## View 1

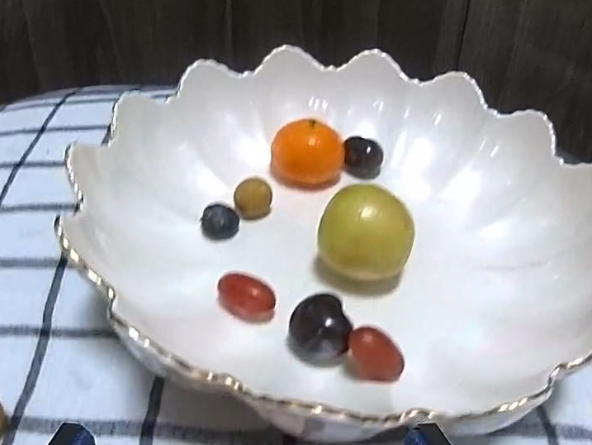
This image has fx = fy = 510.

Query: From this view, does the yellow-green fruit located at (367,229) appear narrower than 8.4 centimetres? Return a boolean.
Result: True
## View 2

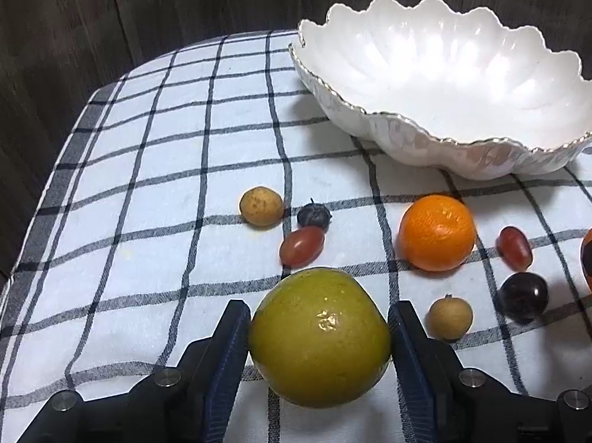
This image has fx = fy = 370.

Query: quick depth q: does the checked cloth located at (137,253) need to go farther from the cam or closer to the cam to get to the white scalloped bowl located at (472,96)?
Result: Farther
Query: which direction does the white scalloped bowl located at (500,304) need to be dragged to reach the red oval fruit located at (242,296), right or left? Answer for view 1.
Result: Left
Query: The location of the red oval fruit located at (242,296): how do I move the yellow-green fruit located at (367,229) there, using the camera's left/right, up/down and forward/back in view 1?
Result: 5.7 centimetres to the left; 3.1 centimetres down; 0.5 centimetres forward
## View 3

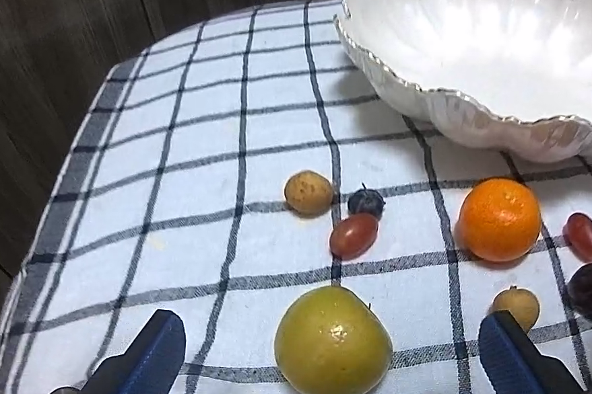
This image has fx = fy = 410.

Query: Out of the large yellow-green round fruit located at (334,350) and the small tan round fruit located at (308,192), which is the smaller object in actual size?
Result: The small tan round fruit
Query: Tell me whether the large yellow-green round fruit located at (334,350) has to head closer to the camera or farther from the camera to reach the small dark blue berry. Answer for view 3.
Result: Farther
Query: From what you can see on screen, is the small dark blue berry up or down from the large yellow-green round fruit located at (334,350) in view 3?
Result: Up
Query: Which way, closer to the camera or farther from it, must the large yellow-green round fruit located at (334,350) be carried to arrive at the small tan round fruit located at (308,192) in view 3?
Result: Farther
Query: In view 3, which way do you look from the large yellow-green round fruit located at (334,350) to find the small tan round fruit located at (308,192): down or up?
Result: Up
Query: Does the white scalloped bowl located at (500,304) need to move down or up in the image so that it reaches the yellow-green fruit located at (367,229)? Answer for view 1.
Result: Up
